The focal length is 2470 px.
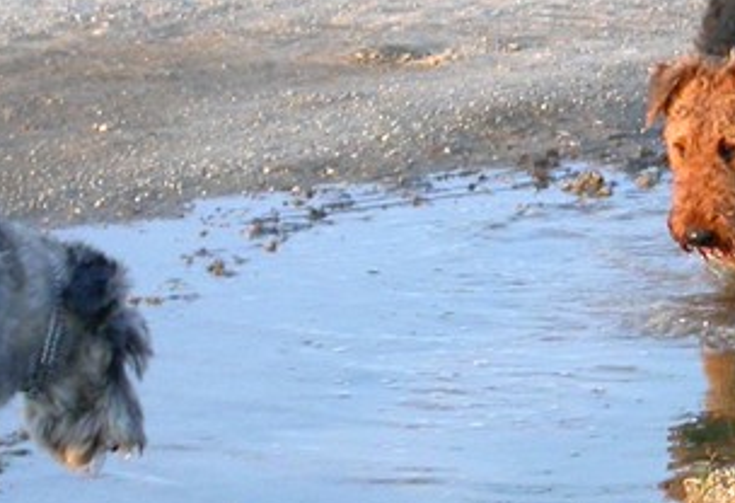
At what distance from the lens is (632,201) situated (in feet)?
30.6

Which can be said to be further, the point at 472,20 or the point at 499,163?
the point at 472,20

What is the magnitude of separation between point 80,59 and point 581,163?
268 centimetres

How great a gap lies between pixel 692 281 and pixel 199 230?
1782mm

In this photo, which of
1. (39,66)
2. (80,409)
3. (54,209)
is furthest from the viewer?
(39,66)

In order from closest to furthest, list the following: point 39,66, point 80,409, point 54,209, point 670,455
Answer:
point 80,409, point 670,455, point 54,209, point 39,66

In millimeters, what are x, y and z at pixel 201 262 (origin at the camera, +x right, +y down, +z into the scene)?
(-575, 38, 8570)

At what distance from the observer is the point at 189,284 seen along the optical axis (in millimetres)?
8336

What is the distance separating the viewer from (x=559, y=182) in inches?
377

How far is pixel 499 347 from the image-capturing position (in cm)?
785

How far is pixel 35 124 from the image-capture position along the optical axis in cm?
1027

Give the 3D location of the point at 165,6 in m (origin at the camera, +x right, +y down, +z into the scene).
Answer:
(-1.00, -1.22, 12.28)

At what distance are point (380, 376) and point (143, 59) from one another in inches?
163

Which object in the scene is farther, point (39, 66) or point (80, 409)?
point (39, 66)

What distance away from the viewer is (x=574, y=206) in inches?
366

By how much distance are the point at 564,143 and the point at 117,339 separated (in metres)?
4.34

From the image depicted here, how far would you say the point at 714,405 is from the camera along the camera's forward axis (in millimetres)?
7531

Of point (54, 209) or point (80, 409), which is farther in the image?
point (54, 209)

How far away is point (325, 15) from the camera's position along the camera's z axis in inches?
477

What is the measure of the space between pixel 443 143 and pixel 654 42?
191 centimetres

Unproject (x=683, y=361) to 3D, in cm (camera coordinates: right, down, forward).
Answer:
(100, 35, 786)

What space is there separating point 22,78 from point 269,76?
1.10 meters

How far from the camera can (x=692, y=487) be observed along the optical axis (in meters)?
6.49
